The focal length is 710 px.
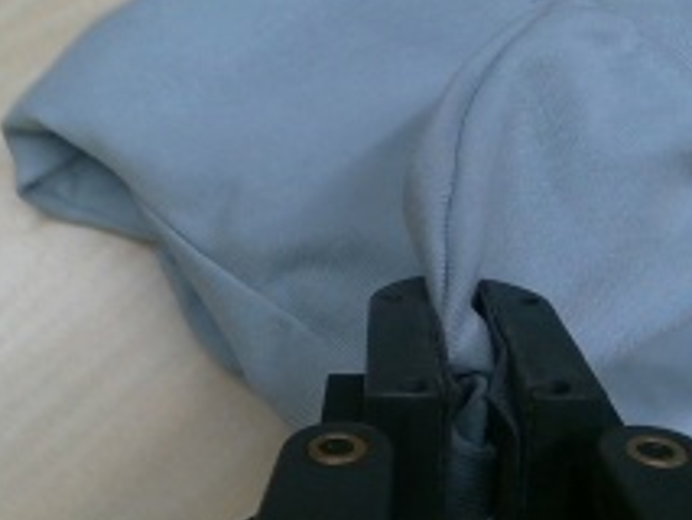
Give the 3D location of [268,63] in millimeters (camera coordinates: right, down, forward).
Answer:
(-18, -46, 172)

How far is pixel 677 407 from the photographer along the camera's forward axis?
0.535ft

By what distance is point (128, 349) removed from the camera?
0.531 ft

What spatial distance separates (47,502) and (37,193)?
71 millimetres

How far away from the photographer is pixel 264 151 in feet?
0.530

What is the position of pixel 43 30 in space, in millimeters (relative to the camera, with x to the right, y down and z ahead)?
(-78, -59, 192)

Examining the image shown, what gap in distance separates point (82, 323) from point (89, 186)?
0.110ft

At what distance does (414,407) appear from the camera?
7.8 cm

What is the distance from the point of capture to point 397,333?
0.091 meters

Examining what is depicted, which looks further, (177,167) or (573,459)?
(177,167)

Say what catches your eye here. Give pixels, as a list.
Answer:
- pinched cloth (550, 160)

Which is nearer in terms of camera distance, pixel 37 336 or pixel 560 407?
pixel 560 407

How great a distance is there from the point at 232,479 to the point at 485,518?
3.10 inches

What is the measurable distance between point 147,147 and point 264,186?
0.026 m

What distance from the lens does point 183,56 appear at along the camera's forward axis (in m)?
0.170

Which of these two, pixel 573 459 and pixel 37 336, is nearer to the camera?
pixel 573 459

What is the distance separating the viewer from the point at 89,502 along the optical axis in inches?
5.85

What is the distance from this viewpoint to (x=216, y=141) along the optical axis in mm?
161
